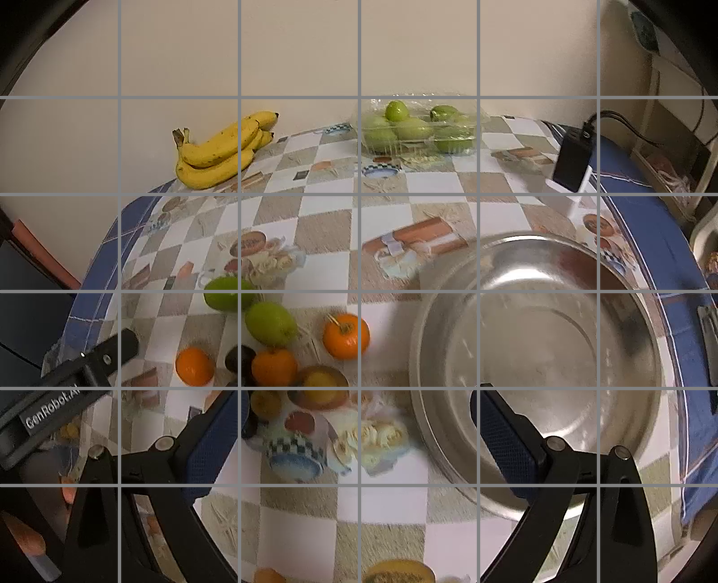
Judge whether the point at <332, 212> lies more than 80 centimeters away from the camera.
no

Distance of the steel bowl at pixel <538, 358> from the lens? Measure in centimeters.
19.0 centimeters

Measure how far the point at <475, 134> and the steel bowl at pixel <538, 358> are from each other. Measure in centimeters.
29.2 centimeters

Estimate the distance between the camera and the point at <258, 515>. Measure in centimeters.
17.3 centimeters

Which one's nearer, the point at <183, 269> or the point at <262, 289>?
the point at <262, 289>

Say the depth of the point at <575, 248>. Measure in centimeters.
19.3 centimeters

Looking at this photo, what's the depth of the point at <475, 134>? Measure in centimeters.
28.9 centimeters

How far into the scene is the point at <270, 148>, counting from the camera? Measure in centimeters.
44.1 centimeters

